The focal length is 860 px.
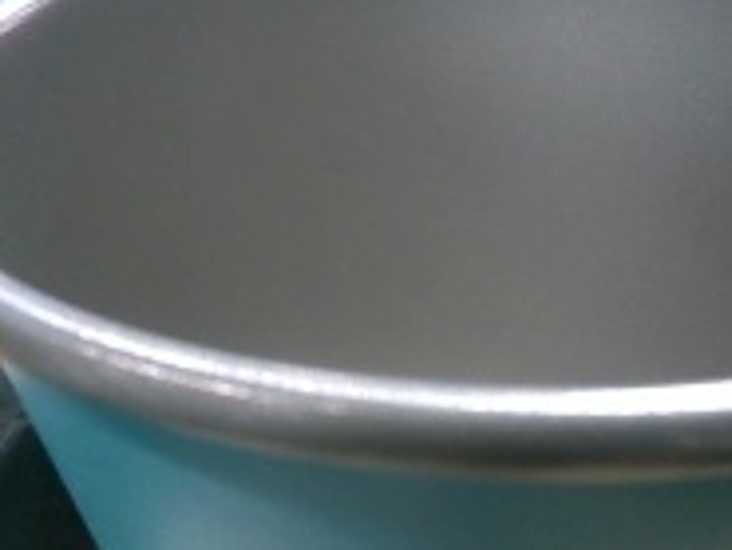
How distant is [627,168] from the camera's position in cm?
10.9

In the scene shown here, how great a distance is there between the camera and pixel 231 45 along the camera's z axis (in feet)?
0.325

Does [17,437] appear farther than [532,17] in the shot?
No

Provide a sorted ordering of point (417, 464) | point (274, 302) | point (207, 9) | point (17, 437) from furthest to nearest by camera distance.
point (274, 302)
point (207, 9)
point (17, 437)
point (417, 464)

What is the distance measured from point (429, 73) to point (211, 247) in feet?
0.120

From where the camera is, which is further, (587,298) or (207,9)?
(587,298)

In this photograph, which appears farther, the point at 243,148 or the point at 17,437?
the point at 243,148

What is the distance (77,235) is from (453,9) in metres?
0.055

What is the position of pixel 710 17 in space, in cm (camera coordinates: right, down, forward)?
(3.8, -2.9, 9.5)

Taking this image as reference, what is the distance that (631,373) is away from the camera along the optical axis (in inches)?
4.58

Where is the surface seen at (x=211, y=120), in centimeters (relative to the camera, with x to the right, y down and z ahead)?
(-1.8, -1.8, 10.0)

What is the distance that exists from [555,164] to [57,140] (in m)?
0.063

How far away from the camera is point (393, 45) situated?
111mm

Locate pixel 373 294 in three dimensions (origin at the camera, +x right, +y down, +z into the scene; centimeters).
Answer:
(0.1, 0.3, 12.5)

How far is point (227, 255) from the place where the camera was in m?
0.108

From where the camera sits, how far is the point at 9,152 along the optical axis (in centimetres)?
7.8

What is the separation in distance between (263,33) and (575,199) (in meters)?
0.046

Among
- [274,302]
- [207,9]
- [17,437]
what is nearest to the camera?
[17,437]

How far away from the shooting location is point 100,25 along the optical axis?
88 millimetres

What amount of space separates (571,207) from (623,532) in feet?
0.251

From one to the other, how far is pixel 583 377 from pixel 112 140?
7.1 cm

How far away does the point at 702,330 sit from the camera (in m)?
0.105

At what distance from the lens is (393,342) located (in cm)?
12.8
